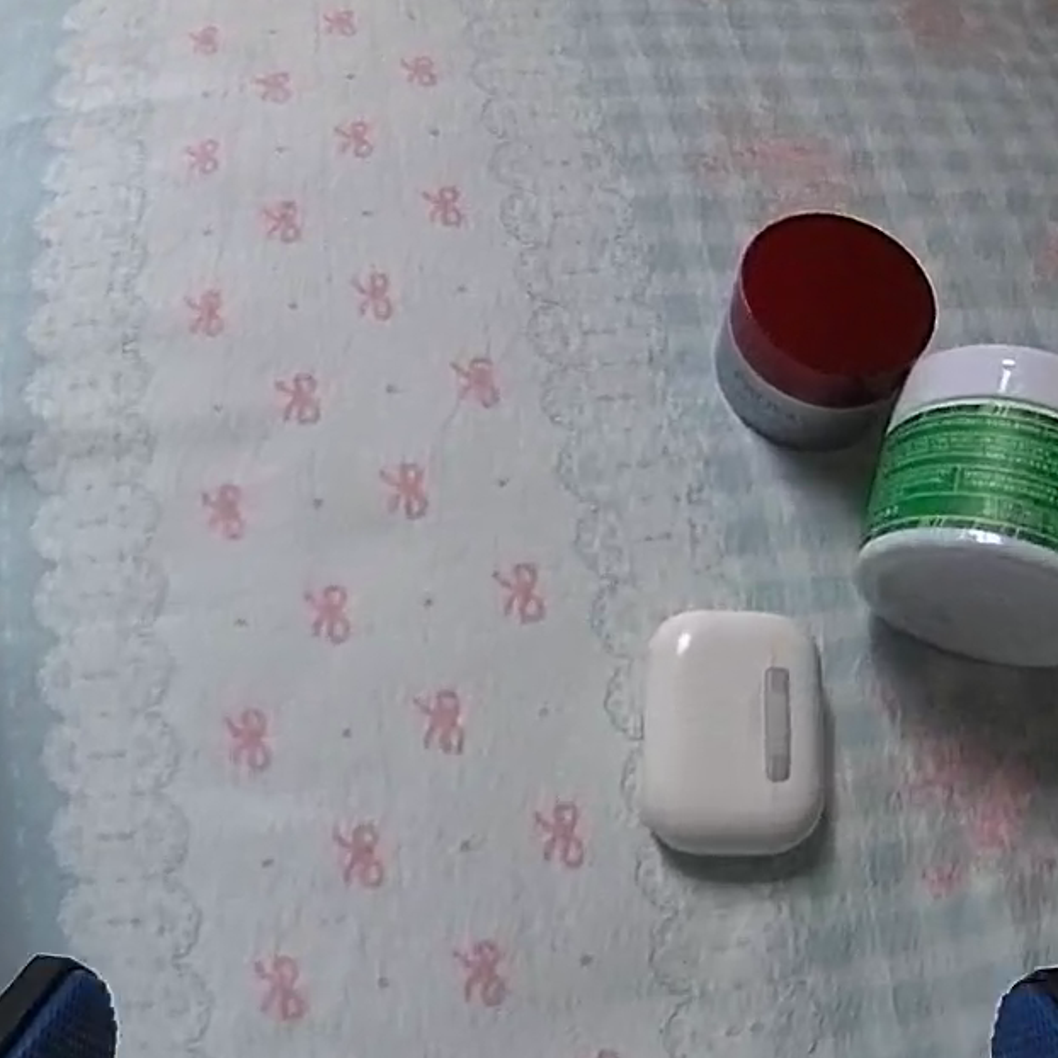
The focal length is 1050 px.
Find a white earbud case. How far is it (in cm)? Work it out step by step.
Location: (728, 737)
Endpoints: (733, 611), (733, 861)
Span in pixels = 861 - 611 = 250 px
True span ≈ 5.9 cm
Depth = focal length × true span / span in pixels = 1050 × 5.9 / 250 = 24.8 cm
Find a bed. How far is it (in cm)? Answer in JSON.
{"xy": [386, 142], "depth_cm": 29.3}
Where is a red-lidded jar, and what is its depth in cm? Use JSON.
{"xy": [825, 325], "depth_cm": 24.6}
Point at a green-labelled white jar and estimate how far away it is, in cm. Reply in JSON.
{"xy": [1002, 504], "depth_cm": 21.0}
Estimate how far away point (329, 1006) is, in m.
0.236
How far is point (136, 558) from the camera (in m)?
0.258
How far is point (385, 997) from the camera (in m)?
0.237
